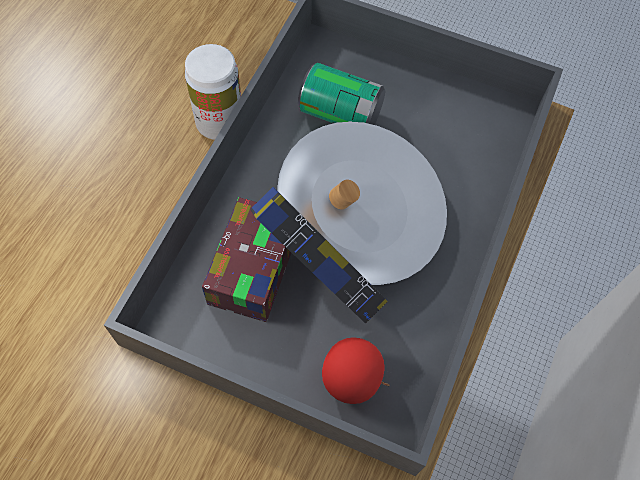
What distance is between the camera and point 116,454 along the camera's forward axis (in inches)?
32.83

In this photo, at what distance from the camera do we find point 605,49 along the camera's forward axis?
2.19m

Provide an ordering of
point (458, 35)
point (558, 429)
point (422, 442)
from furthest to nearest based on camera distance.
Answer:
point (558, 429) → point (458, 35) → point (422, 442)

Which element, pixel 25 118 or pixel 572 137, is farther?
pixel 572 137

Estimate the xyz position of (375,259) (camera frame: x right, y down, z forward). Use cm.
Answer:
(7.2, 2.5, 92.1)

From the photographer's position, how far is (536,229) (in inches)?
74.86

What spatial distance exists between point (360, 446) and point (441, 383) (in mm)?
126

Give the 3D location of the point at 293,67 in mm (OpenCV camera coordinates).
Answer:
(-41, -268, 1095)

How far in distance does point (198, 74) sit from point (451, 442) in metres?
1.10

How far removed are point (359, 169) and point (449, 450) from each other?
0.92 m

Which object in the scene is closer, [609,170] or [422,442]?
[422,442]

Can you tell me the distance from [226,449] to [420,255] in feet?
1.14

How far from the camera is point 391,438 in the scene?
848mm

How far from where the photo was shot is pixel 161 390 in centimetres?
86.9

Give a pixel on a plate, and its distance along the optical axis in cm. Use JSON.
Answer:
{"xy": [385, 205], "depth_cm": 95.9}

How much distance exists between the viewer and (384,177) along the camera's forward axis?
3.197ft

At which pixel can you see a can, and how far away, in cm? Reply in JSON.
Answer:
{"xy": [339, 96], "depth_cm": 98.8}

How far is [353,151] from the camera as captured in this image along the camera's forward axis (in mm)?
972

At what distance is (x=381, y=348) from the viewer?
898 millimetres
